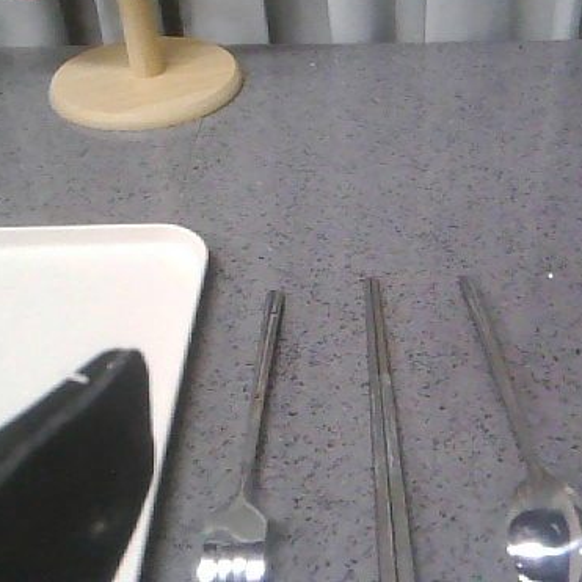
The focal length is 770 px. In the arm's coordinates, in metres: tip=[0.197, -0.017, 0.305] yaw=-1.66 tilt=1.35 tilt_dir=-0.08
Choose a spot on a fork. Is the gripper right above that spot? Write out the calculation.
Fork: pixel (232, 557)
Where the gripper would land: below the picture
Gap right in the picture ≈ -0.072 m
Gap up in the picture ≈ 0.095 m
Picture right, in the arm's axes = (cos(yaw), sin(yaw)) = (cos(-1.66), sin(-1.66)) = (-0.089, -0.996)
Picture up, in the arm's axes = (-sin(yaw), cos(yaw)) = (0.996, -0.089)
Move = gap right × picture right + gap up × picture up = -0.072 × (-0.089, -0.996) + 0.095 × (0.996, -0.089) = (0.101, 0.063) m
New position = tip + move = (0.197, -0.017) + (0.101, 0.063) = (0.298, 0.046) m
Length of the move = √(0.101² + 0.063²) = 0.119 m
Lined up (within 0.02 m)? 0.119 ≥ 0.02, so no
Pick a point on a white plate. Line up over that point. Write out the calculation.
White plate: pixel (0, 311)
Where the gripper would land: below the picture
Gap right in the picture ≈ -0.217 m
Gap up in the picture ≈ 0.230 m
Picture right, in the arm's axes = (cos(yaw), sin(yaw)) = (cos(-1.66), sin(-1.66)) = (-0.089, -0.996)
Picture up, in the arm's axes = (-sin(yaw), cos(yaw)) = (0.996, -0.089)
Move = gap right × picture right + gap up × picture up = -0.217 × (-0.089, -0.996) + 0.230 × (0.996, -0.089) = (0.248, 0.196) m
New position = tip + move = (0.197, -0.017) + (0.248, 0.196) = (0.445, 0.179) m
Length of the move = √(0.248² + 0.196²) = 0.316 m
Lined up already (within 0.02 m)? 0.316 ≥ 0.02, so no
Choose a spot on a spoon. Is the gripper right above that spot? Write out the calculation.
Spoon: pixel (551, 526)
Where the gripper would land: below the picture
Gap right in the picture ≈ 0.054 m
Gap up in the picture ≈ 0.109 m
Picture right, in the arm's axes = (cos(yaw), sin(yaw)) = (cos(-1.66), sin(-1.66)) = (-0.089, -0.996)
Picture up, in the arm's axes = (-sin(yaw), cos(yaw)) = (0.996, -0.089)
Move = gap right × picture right + gap up × picture up = 0.054 × (-0.089, -0.996) + 0.109 × (0.996, -0.089) = (0.104, -0.063) m
New position = tip + move = (0.197, -0.017) + (0.104, -0.063) = (0.301, -0.080) m
Length of the move = √(0.104² + (-0.063)²) = 0.122 m
Lined up (within 0.02 m)? 0.122 ≥ 0.02, so no
